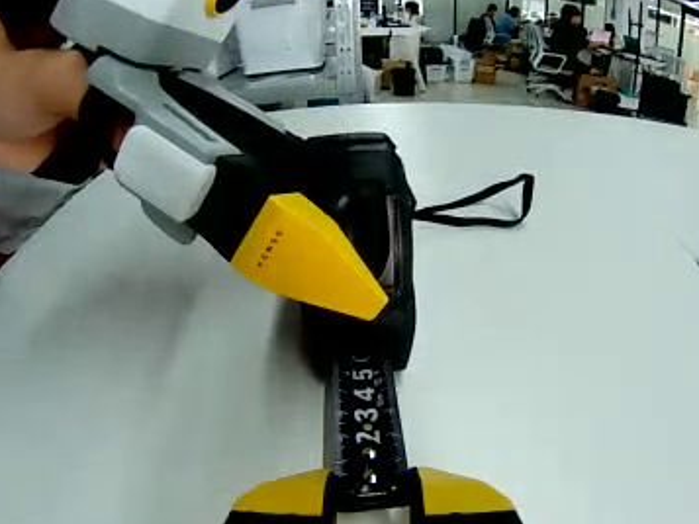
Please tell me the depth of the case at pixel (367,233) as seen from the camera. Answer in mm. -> 145
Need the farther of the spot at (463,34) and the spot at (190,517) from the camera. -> spot at (463,34)
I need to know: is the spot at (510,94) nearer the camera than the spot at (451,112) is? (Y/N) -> N
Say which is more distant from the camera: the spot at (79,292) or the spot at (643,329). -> spot at (79,292)
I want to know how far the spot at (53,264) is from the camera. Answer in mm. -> 269
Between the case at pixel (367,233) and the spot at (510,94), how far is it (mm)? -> 4461
